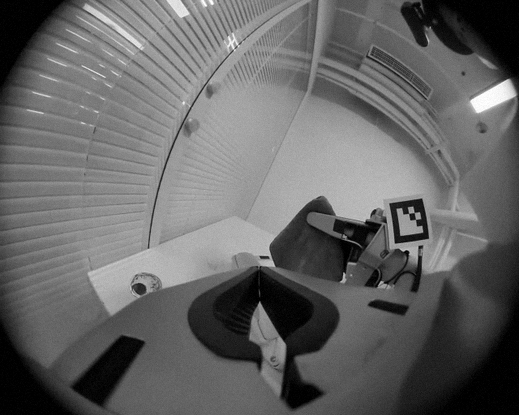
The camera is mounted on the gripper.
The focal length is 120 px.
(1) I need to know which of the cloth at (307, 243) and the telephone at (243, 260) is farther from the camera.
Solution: The telephone
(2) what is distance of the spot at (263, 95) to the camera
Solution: 487 mm
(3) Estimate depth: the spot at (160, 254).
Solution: 264 mm
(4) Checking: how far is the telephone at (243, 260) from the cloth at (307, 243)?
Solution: 175 mm
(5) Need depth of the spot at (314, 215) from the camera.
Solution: 207 mm
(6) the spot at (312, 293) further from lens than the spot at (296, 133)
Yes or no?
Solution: No
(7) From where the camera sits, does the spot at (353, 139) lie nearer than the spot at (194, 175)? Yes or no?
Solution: No
